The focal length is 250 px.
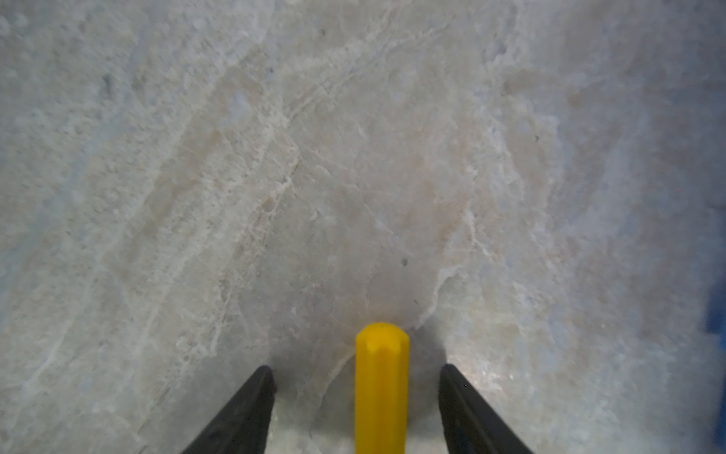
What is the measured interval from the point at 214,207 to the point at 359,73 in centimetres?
6.7

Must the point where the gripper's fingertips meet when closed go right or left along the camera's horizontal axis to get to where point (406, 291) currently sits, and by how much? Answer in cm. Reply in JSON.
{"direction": "right", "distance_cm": 1.9}

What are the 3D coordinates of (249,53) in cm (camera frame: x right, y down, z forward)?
(-3.7, -5.7, 8.7)

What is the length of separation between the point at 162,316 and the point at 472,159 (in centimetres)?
12.5

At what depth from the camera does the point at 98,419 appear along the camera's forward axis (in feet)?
0.322

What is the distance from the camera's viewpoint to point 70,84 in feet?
0.289

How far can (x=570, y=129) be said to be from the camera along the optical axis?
0.289 ft

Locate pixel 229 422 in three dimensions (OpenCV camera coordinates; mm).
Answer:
(-33, 47, 66)

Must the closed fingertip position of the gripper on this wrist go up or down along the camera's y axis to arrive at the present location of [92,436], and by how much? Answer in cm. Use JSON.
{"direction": "down", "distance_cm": 2.4}

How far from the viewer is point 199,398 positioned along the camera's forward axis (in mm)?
98

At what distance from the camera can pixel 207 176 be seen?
0.296 ft

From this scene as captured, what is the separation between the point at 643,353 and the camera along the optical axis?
9.4cm

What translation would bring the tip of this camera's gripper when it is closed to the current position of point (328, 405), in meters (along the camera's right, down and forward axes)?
(-0.010, 0.012, 0.004)

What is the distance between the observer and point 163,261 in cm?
9.3

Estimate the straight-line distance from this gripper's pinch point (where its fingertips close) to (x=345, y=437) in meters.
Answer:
0.025

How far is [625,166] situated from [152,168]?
0.167m

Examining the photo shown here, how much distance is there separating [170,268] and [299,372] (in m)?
0.060

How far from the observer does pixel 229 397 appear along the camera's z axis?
0.320ft

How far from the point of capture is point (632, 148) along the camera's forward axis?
88mm

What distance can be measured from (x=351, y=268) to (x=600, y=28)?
11.4 centimetres

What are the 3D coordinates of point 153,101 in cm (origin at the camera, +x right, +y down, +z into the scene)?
(-7.1, -4.2, 8.8)

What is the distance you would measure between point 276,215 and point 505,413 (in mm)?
111
